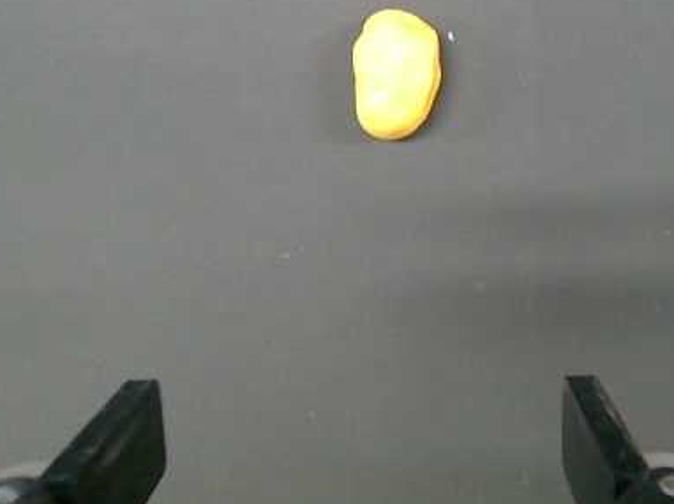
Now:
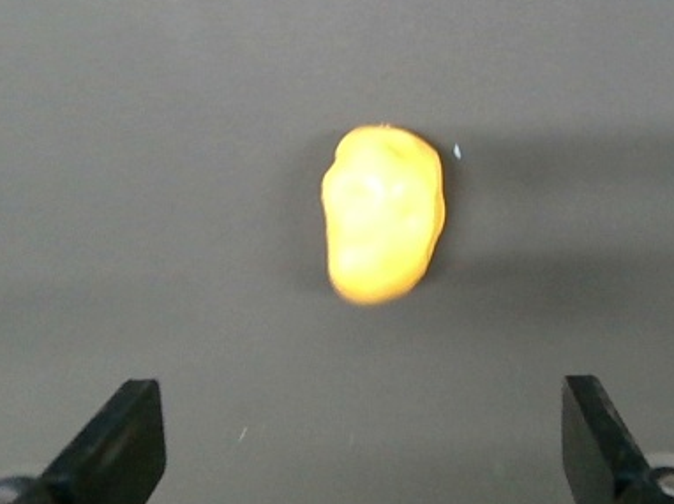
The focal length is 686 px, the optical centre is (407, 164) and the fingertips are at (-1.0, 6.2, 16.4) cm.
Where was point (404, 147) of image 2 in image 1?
[412, 22]
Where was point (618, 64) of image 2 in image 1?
out of view
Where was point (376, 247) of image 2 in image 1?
[392, 90]
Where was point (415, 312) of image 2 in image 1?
[419, 157]
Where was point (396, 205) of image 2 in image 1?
[406, 61]
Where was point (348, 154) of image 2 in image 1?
[372, 27]
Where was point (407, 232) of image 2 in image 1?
[415, 80]
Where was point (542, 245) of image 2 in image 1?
[513, 107]
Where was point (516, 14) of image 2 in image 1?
out of view
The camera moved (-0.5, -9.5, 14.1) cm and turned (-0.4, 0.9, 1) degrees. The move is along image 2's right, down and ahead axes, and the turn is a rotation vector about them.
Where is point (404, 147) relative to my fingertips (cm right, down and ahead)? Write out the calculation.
In image 1: (412, 22)
Lens distortion: small
With the camera's turn undone = (412, 22) rotated by (0.4, -0.9, -1) degrees = (399, 17)
Shift in y = 17 - 147 = -130 px
Pixels from centre = 17 - 164 = -147 px
Depth = (focal length × move down - pixels from centre × move ahead) / shift = (686 × (-9.5) - (-147) × 14.1) / (-130) = (-6517 - (-2072.7)) / (-130) = -4444.3 / (-130) = 34.2 cm
Right of the camera = (x - centre x) × depth / focal length = (404 - 407) × 34.2 / 686 = -0.1 cm
Down from the camera = (y - centre y) × depth / focal length = (147 - 164) × 34.2 / 686 = -0.8 cm
Offset = (right, down, depth) - fingertips = (-0.1, -0.8, 34.2) - (-1.0, 6.2, 16.4) = (0.9, -7.0, 17.8) cm
Would closing now pinch that exact spot? no
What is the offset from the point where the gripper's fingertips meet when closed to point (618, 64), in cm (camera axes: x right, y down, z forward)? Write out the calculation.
In image 1: out of view, so can't triangulate
Depth ≈ 37.0 cm
Right of the camera = (x - centre x) × depth / focal length = (618 - 407) × 37.0 / 686 = 11.4 cm
Down from the camera = (y - centre y) × depth / focal length = (64 - 164) × 37.0 / 686 = -5.4 cm
Offset = (right, down, depth) - fingertips = (11.4, -5.4, 37.0) - (-1.0, 6.2, 16.4) = (12.4, -11.6, 20.6) cm
Would closing now pinch that exact spot? no
